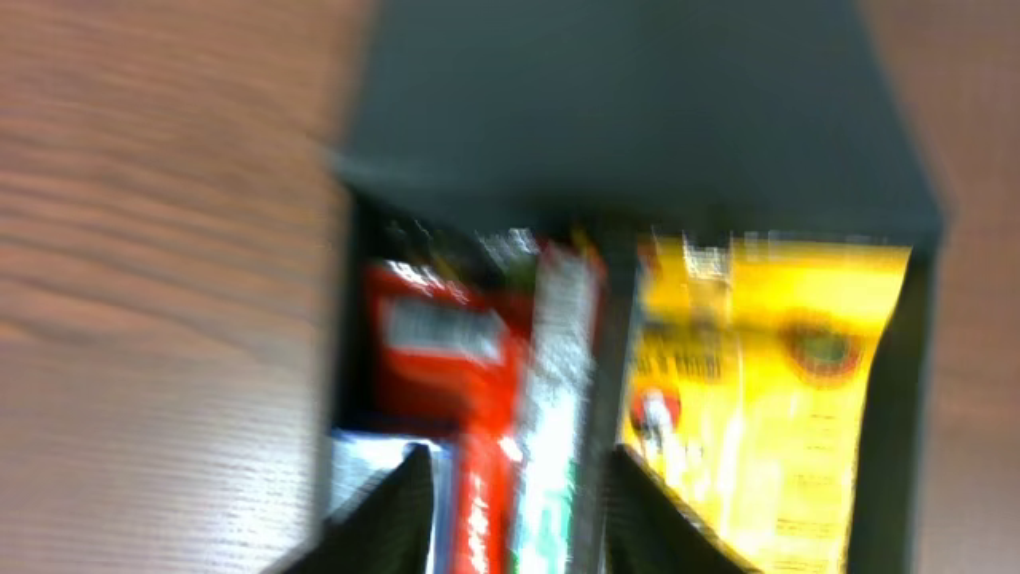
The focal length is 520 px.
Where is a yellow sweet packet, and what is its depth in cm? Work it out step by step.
Pixel: (767, 310)
Edges: (631, 368), (861, 415)
Apparent span = sqrt((861 - 631)^2 + (415 - 368)^2) = 235 px
Physical span ≈ 8.0 cm
Depth = focal length * physical span / apparent span = 520 * 8.0 / 235 = 17.7 cm
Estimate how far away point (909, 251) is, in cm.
17.3
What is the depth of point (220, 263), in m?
0.222
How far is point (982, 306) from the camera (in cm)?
26.0
